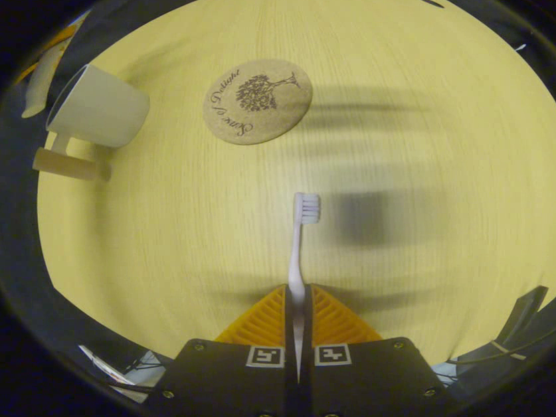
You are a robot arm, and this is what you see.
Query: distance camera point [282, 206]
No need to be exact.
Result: It's 15 cm away.
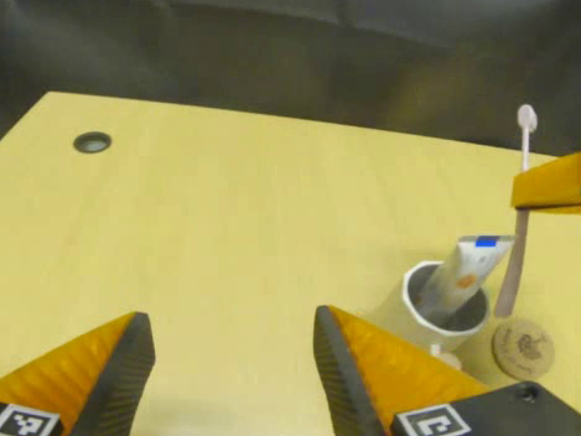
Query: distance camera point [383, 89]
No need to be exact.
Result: It's 68 cm away.
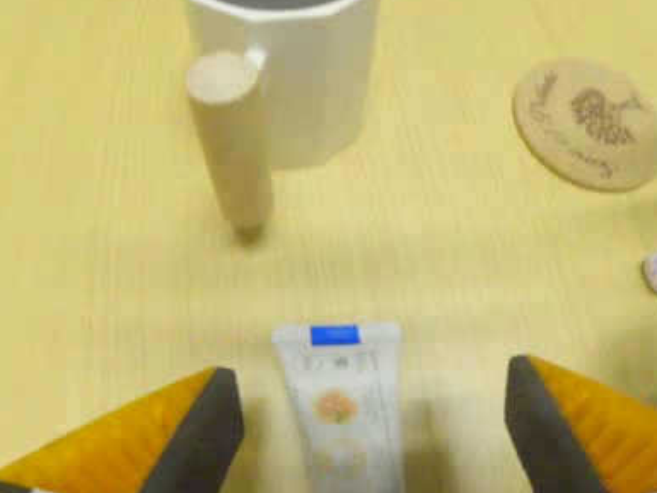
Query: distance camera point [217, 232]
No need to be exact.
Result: It's 23 cm away.
